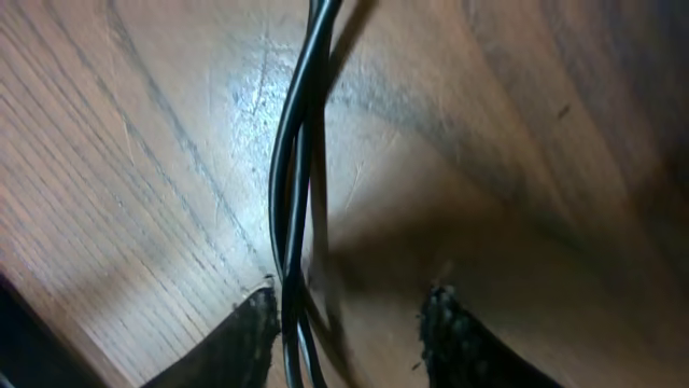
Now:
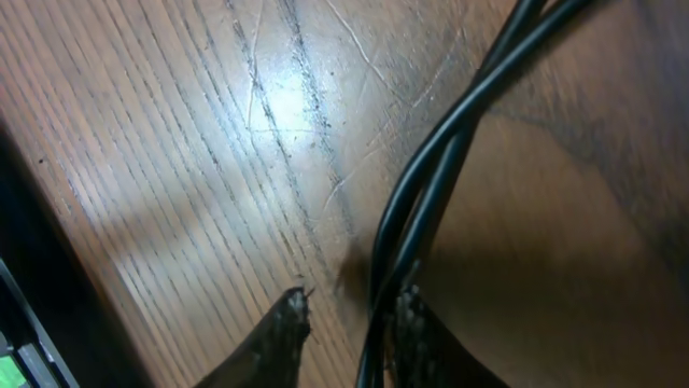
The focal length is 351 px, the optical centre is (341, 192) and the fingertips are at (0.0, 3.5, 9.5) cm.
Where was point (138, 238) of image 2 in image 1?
[91, 299]
